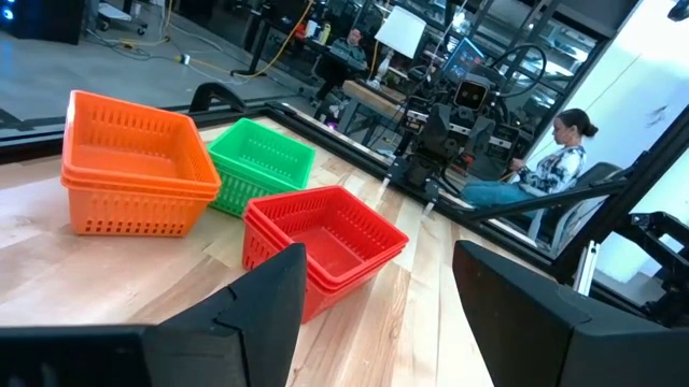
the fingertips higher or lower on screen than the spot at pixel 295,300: Higher.
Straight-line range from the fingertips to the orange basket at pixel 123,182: 24.1cm.
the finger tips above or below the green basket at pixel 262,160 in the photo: Below.
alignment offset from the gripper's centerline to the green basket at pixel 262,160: 13.9cm to the left, 7.0cm down.
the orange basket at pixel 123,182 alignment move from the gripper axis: 18.3cm to the left, 2.4cm down.
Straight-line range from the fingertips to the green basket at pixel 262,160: 43.6cm.
